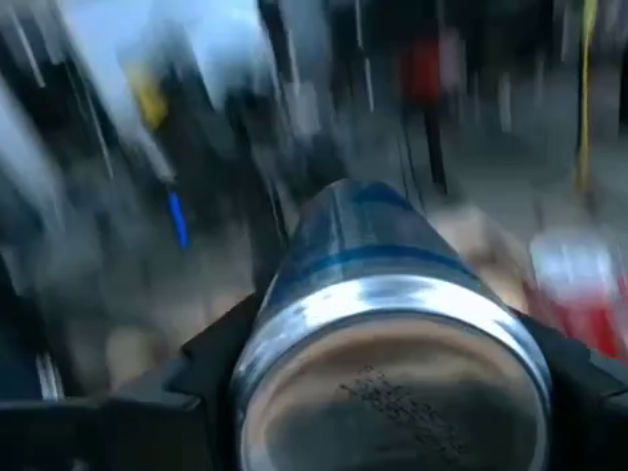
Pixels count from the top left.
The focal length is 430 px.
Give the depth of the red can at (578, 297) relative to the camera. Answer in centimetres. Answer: Approx. 26.0 cm.
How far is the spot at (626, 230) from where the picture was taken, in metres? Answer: Approx. 1.944 m.
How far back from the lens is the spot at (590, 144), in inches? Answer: Approx. 107.3 in.
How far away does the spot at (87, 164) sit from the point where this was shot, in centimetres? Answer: Approx. 309.2 cm.
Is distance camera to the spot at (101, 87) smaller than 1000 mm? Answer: No.
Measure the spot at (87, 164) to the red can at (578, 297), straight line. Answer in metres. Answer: Approx. 3.369 m.
